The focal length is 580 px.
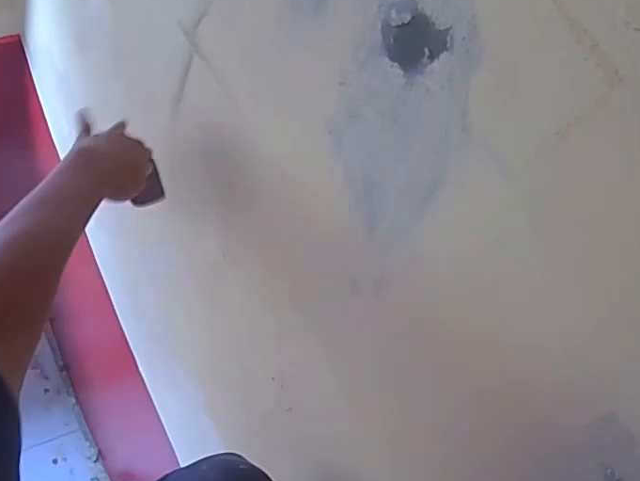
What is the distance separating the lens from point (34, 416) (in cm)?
216.9

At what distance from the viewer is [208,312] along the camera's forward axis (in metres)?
0.767

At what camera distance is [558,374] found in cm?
32.7

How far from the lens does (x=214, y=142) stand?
643mm

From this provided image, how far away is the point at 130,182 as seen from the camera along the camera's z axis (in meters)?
0.557

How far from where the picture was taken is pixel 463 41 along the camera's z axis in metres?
0.338

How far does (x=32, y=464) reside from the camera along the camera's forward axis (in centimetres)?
206.1
